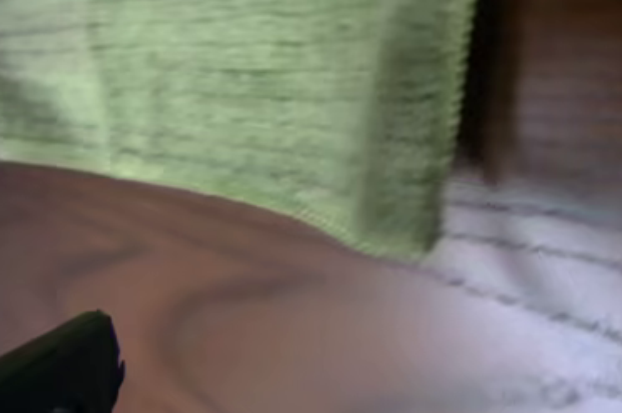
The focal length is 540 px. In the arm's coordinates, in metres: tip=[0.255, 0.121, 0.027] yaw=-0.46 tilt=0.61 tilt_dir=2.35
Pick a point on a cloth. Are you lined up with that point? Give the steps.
Cloth: at (219, 0)
Spot straight below the gripper: (466, 270)
Gap right in the picture ≈ -0.079 m
Gap up in the picture ≈ 0.062 m
Picture right, in the arm's axes = (cos(yaw), sin(yaw)) = (cos(-0.46), sin(-0.46)) = (0.896, -0.444)
Picture up, in the arm's axes = (-sin(yaw), cos(yaw)) = (0.444, 0.896)
Move = gap right × picture right + gap up × picture up = -0.079 × (0.896, -0.444) + 0.062 × (0.444, 0.896) = (-0.043, 0.091) m
Goal = tip + move = (0.255, 0.121) + (-0.043, 0.091) = (0.212, 0.212) m
Distance to move = √((-0.043)² + 0.091²) = 0.101 m
Lined up (within 0.02 m)? 0.101 ≥ 0.02, so no
